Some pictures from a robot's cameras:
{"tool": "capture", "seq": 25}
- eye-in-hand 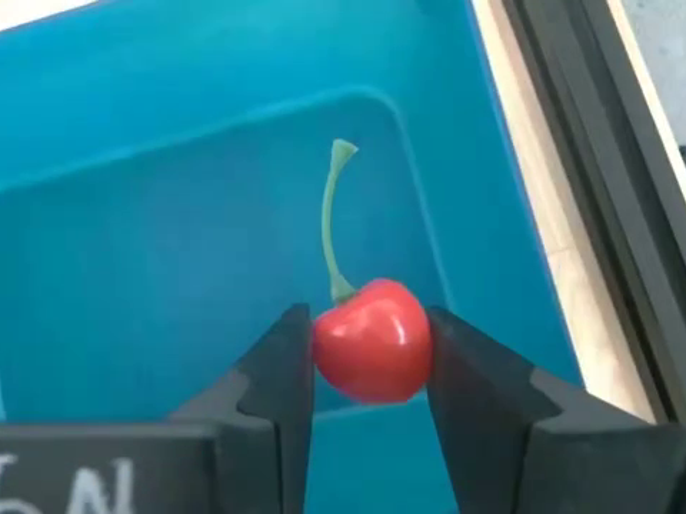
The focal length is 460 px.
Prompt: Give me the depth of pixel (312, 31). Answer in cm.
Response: 13.3 centimetres.

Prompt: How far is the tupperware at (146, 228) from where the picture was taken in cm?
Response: 16.6 centimetres.

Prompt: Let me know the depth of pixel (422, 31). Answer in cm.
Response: 12.1 centimetres.

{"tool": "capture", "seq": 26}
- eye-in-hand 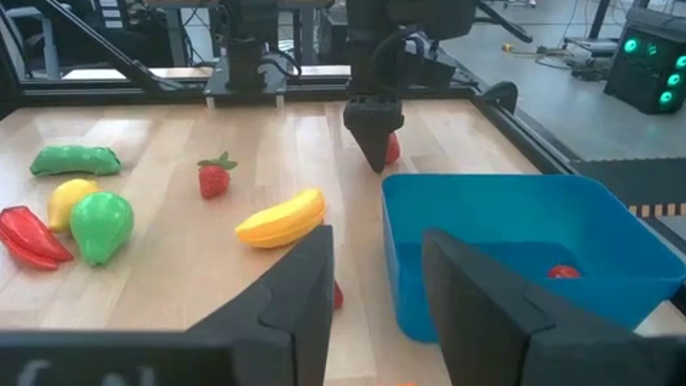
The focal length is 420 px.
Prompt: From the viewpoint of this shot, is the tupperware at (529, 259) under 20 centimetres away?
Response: Nope.

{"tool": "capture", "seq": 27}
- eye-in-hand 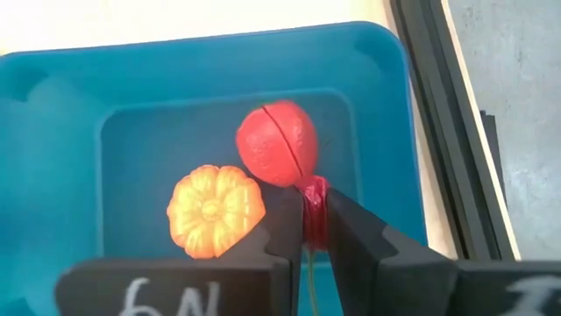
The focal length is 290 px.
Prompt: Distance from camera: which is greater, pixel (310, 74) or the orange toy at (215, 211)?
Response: Pixel (310, 74).

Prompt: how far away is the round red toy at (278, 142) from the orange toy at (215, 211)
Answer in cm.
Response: 4.7 centimetres.

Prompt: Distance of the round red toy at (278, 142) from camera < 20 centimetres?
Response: Yep.

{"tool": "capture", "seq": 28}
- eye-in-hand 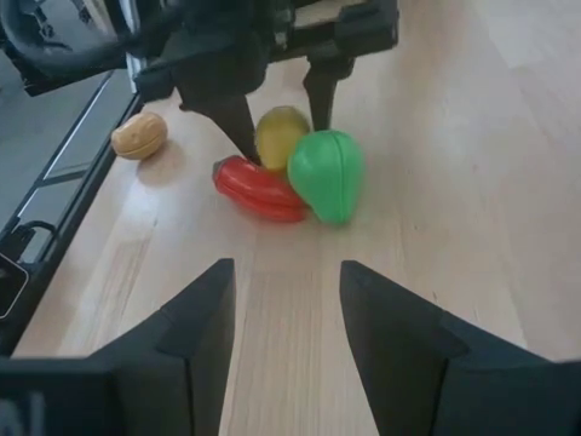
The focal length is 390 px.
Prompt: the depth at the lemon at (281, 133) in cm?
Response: 27.8 centimetres.

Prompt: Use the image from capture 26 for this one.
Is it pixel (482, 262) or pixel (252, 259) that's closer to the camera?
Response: Pixel (482, 262).

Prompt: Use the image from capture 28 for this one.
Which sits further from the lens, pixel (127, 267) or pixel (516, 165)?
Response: Pixel (127, 267).

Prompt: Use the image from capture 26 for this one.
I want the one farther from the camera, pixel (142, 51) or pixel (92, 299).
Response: Pixel (142, 51).

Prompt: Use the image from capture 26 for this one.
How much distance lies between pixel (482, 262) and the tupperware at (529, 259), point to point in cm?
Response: 32.2 centimetres.

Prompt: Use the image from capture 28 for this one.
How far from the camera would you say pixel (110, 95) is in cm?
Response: 290.9 centimetres.

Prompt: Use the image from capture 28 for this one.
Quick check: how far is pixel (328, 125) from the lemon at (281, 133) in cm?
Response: 3.5 centimetres.

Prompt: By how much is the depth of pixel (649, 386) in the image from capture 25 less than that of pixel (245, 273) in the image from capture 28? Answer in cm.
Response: 11.5 centimetres.

